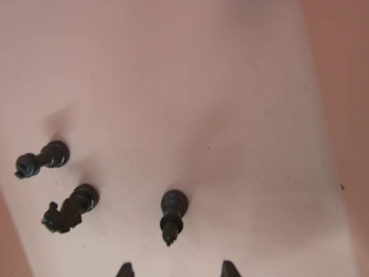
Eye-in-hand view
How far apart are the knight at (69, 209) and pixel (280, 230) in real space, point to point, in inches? 3.8 inches
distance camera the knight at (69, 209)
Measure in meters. 0.120 meters
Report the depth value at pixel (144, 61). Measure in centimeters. 11.9 centimeters
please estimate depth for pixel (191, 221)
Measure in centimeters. 13.2 centimeters
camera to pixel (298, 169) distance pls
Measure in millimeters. 118 millimeters
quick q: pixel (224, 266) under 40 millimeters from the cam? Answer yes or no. No
